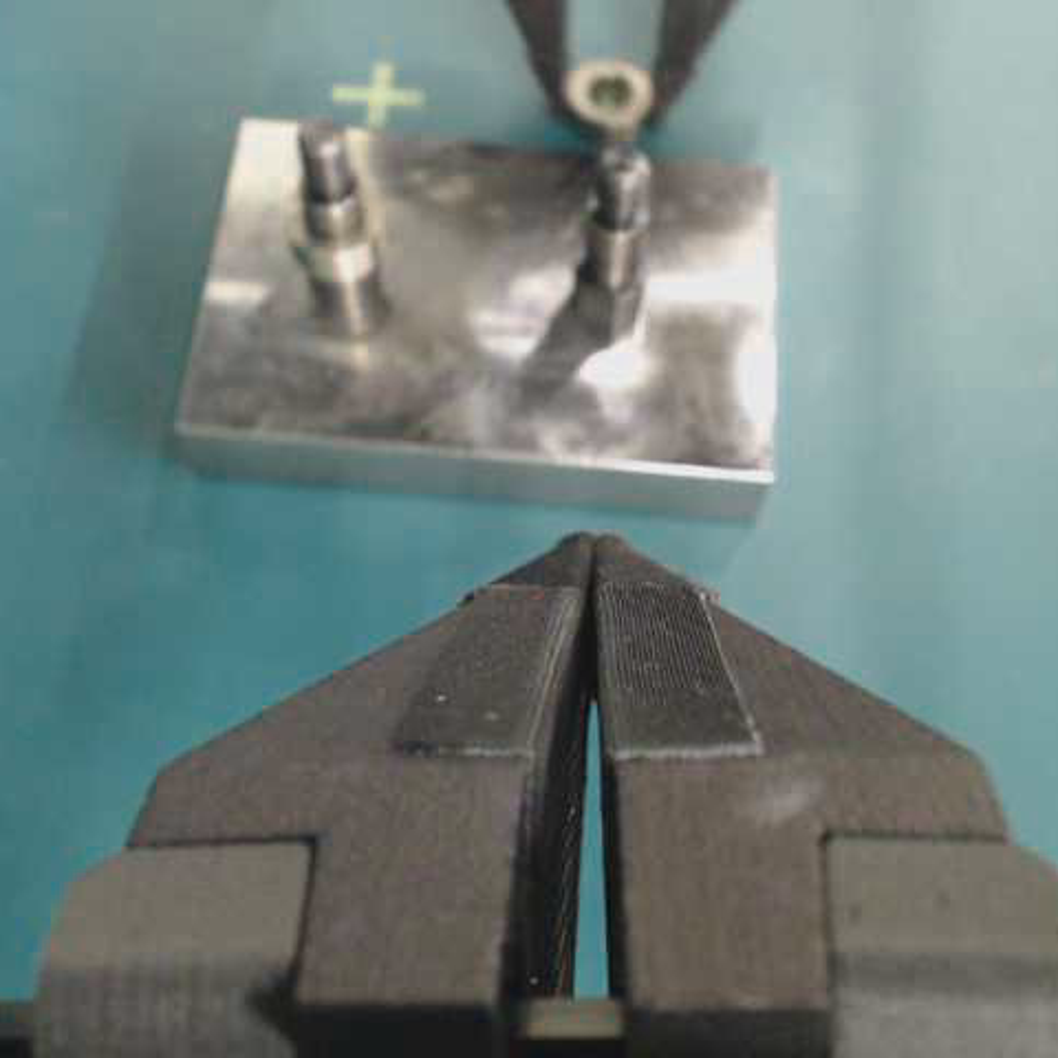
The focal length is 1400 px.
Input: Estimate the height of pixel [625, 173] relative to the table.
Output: Its height is 3.1 in.
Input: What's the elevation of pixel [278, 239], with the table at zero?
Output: Its height is 0.9 in.
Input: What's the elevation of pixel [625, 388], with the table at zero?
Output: It's 0.9 in up.
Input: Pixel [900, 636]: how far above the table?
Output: Its height is 0.0 in.
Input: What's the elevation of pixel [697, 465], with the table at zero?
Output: Its height is 0.9 in.
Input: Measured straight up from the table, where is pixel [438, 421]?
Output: Its height is 0.9 in.
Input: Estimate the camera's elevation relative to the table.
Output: The camera is at 13.1 in.
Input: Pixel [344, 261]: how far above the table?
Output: It's 1.6 in up.
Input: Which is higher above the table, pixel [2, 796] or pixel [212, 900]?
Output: It's pixel [212, 900].
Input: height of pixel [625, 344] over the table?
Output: Its height is 0.9 in.
